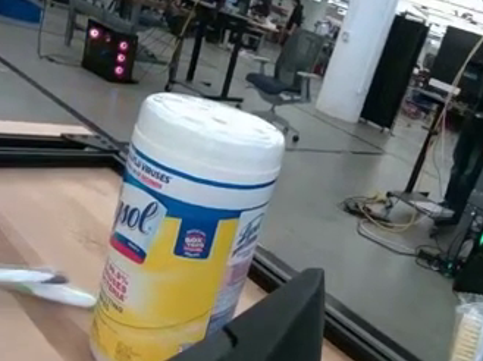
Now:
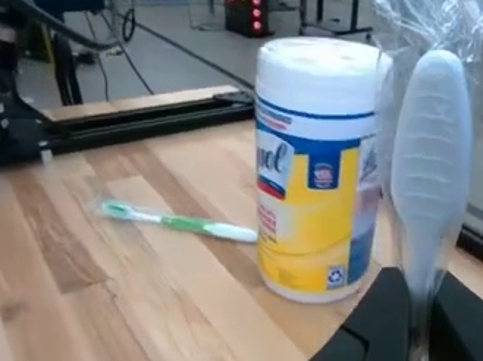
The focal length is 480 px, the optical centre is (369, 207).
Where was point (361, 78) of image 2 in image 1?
[254, 149]
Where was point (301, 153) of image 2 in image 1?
[174, 216]
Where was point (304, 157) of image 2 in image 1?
[176, 221]
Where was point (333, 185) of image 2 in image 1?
[203, 255]
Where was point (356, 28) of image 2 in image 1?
[226, 96]
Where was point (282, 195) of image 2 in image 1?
[141, 259]
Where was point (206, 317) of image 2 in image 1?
out of view
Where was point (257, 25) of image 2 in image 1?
[119, 71]
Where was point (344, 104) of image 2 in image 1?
[231, 173]
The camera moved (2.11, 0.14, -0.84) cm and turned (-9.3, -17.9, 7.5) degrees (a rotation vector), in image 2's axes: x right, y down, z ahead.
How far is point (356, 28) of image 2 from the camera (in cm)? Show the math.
Match in image 1: (226, 96)
Lens distortion: small
With the camera's turn undone = (226, 96) rotated by (9.3, 17.9, -7.5) degrees = (359, 27)
Shift in x = 359 - 356 = 3 px, too small to triangulate
Depth by eye ≈ 522.3 cm
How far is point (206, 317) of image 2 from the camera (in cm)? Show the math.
Match in image 1: out of view, so can't triangulate
Depth by eye ≈ 40.4 cm
